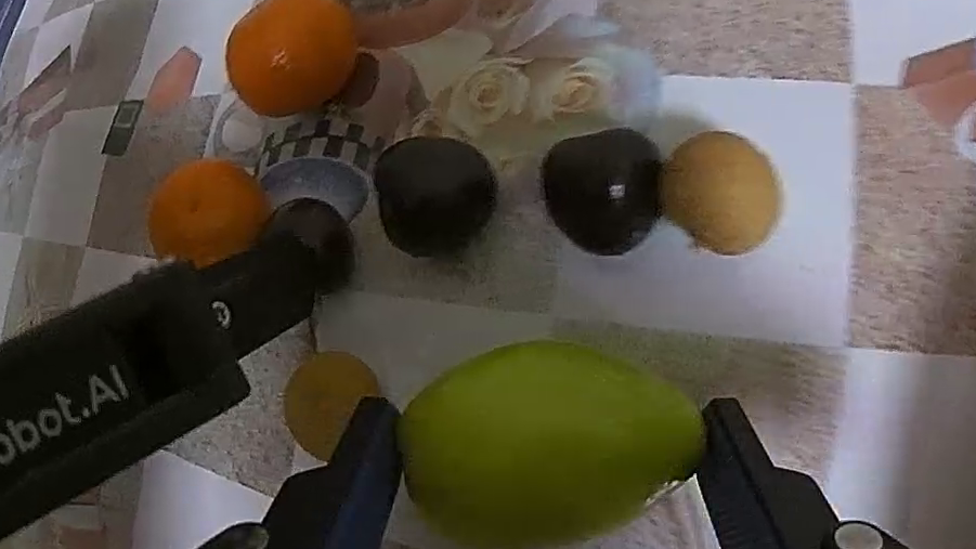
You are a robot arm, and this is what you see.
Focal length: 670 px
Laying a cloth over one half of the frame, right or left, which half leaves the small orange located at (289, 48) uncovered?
right

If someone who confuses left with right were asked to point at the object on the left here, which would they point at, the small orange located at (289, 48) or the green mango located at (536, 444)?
the green mango

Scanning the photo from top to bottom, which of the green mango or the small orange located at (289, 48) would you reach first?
the small orange

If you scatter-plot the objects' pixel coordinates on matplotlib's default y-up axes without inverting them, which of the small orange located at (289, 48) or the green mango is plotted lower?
the small orange

